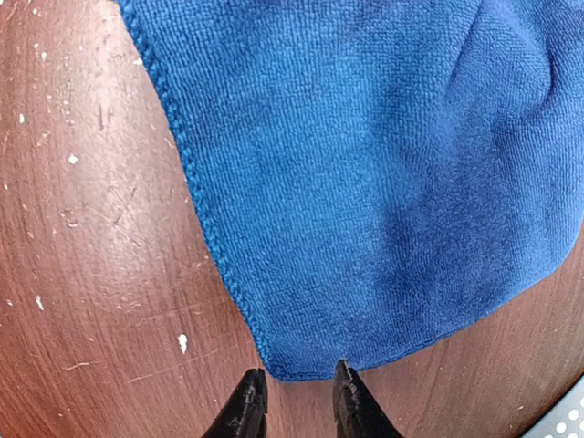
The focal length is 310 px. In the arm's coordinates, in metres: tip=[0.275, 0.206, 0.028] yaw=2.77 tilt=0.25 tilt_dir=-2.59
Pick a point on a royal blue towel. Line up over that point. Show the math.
Royal blue towel: pixel (381, 151)
Where the gripper would land: (294, 352)
Offset right in the picture ~ 0.030 m
Offset up in the picture ~ 0.073 m
Picture right, in the arm's axes = (cos(yaw), sin(yaw)) = (cos(2.77), sin(2.77)) = (-0.932, 0.363)
Picture up, in the arm's axes = (-sin(yaw), cos(yaw)) = (-0.363, -0.932)
Move = offset right * picture right + offset up * picture up = 0.030 * (-0.932, 0.363) + 0.073 * (-0.363, -0.932) = (-0.054, -0.057) m
New position = tip + move = (0.275, 0.206) + (-0.054, -0.057) = (0.221, 0.149) m
Distance to move = sqrt((-0.054)**2 + (-0.057)**2) = 0.079 m
Already lined up (within 0.02 m)? 0.079 >= 0.02, so no
